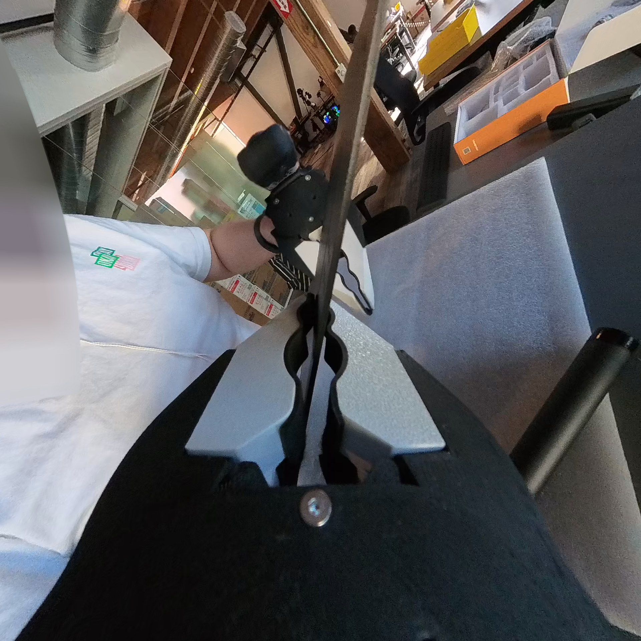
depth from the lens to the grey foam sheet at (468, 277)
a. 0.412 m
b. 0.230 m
b.
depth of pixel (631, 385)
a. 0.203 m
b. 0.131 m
b.
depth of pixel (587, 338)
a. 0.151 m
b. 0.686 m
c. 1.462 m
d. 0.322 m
a.
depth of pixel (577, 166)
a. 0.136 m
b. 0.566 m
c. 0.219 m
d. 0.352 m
c.
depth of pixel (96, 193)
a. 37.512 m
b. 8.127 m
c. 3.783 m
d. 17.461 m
c.
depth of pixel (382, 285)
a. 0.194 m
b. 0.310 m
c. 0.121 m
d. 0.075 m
b.
